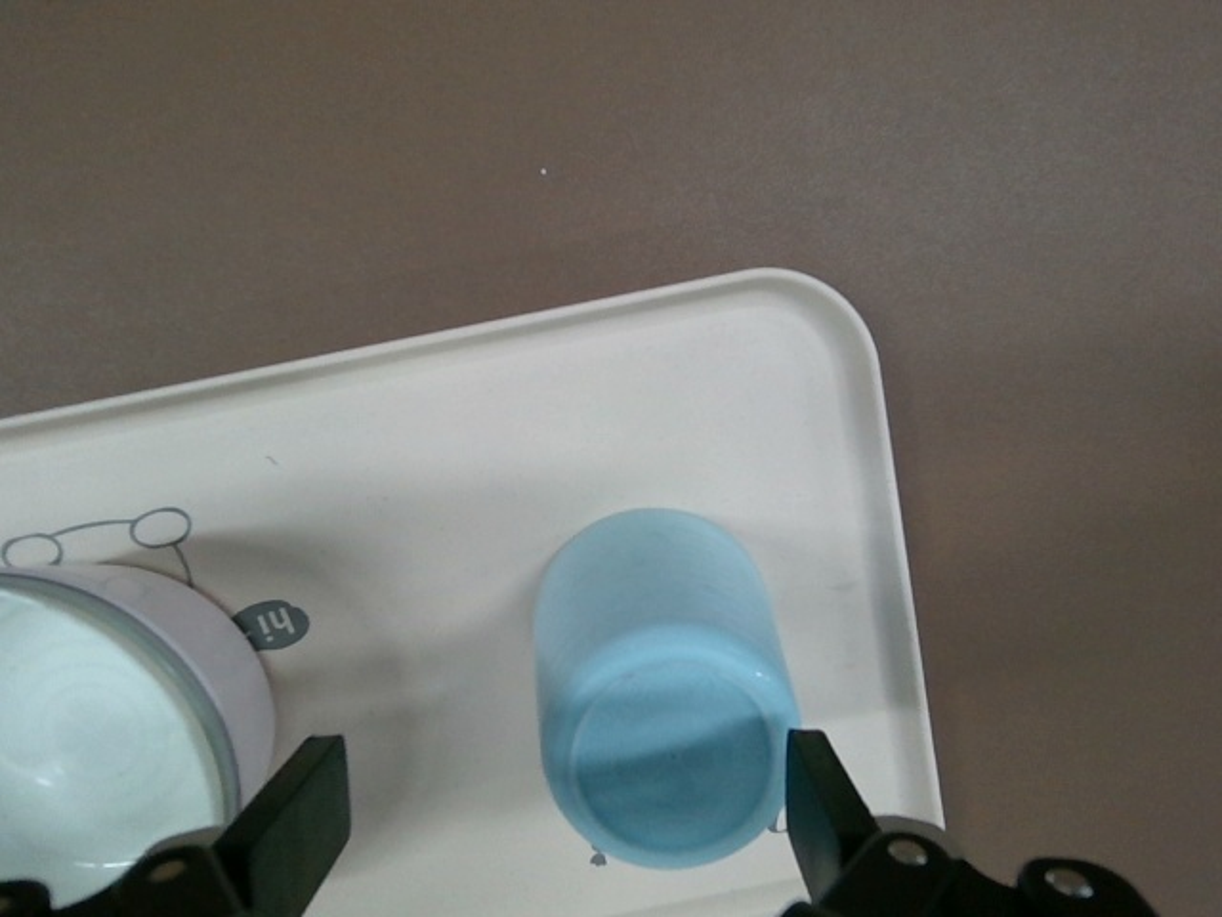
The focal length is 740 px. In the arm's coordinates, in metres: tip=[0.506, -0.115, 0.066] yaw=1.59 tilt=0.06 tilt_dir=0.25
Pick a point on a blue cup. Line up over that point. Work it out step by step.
Blue cup: at (661, 717)
Going straight down, the gripper lands at: (570, 746)
Error right in the picture ≈ 0.020 m
Error up in the picture ≈ 0.012 m
Picture right, in the arm's axes = (cos(yaw), sin(yaw)) = (cos(1.59), sin(1.59)) = (-0.019, 1.000)
Picture up, in the arm's axes = (-sin(yaw), cos(yaw)) = (-1.000, -0.019)
Move = error right * picture right + error up * picture up = 0.020 * (-0.019, 1.000) + 0.012 * (-1.000, -0.019) = (-0.012, 0.020) m
Target = tip + move = (0.506, -0.115) + (-0.012, 0.020) = (0.494, -0.095) m
Length of the move = sqrt((-0.012)^2 + 0.020^2) = 0.023 m
Already lined up (within 0.02 m)? 0.023 >= 0.02, so no
